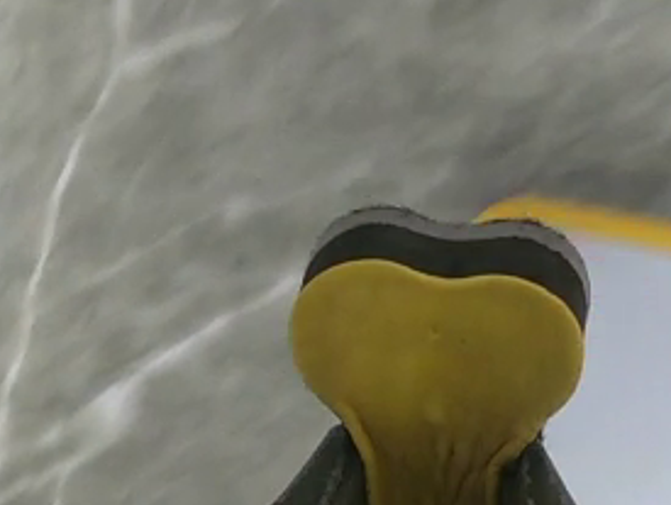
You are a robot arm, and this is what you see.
The point at <135, 362> has a depth from the camera of 27 centimeters.
distance from the point at <140, 8> to the point at <418, 376> is roughly 15 centimeters
Measured from the camera, the point at <418, 376> is 12 centimeters away.
In camera coordinates, the point at <220, 447> has a depth of 29 centimeters.
As far as I can tell, the point at <91, 318> is 27 centimeters from the camera.
Along the camera's viewing axis, the point at <71, 406> is 27 centimeters out.
The point at <25, 298> is at a depth of 26 centimeters.
Looking through the camera, the point at <140, 8> is about 24 centimeters away.
